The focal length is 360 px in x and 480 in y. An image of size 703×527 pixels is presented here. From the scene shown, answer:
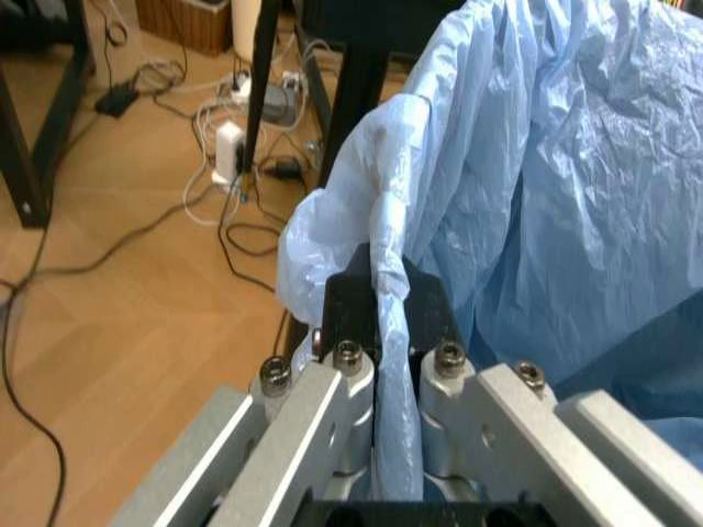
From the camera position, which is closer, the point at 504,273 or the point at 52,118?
the point at 504,273

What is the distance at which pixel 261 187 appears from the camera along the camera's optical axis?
51.85 inches

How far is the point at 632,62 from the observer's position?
0.478ft

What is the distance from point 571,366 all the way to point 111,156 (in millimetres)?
1431

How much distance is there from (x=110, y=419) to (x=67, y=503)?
0.131 meters

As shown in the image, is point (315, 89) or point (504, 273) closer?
point (504, 273)

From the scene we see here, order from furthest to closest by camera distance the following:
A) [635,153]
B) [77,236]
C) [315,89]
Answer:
[315,89]
[77,236]
[635,153]

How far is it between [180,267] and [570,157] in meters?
1.059

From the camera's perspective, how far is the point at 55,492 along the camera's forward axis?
679mm

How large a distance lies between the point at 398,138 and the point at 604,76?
0.103 meters

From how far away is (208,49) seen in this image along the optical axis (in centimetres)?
177.3

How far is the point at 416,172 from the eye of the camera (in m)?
0.115

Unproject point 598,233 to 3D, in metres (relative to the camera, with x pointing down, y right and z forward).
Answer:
(-0.012, 0.116, 0.166)

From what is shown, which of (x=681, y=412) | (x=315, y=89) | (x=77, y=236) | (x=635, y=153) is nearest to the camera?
(x=635, y=153)

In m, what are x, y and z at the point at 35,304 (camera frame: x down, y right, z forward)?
(0.068, -0.777, 0.869)

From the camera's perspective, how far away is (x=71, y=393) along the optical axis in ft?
2.559

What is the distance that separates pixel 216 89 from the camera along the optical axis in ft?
5.280

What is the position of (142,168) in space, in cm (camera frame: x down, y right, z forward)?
(-25.8, -72.0, 122.1)

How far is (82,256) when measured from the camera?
973 mm

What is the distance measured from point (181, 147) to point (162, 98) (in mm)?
287

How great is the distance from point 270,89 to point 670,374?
1620 millimetres

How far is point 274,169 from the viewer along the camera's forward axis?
137.5 centimetres
